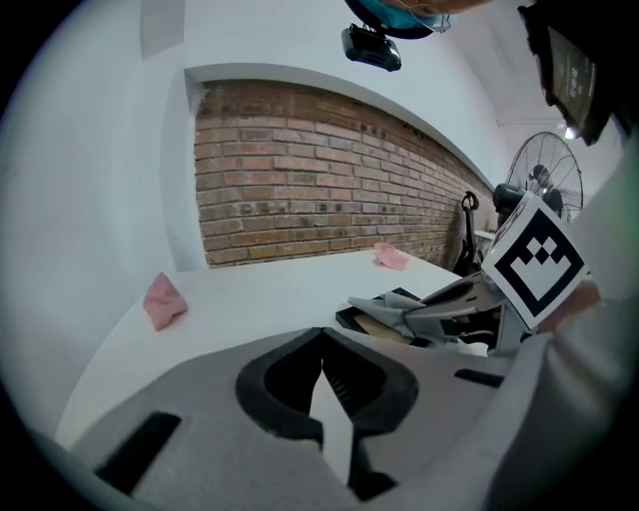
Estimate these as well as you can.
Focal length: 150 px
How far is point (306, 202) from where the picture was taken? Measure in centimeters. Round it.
61 cm
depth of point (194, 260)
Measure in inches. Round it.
17 in
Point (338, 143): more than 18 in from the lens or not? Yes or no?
Yes
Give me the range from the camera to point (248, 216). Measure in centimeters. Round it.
54 cm
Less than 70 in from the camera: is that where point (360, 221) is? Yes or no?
Yes
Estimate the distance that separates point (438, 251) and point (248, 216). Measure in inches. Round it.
58 in
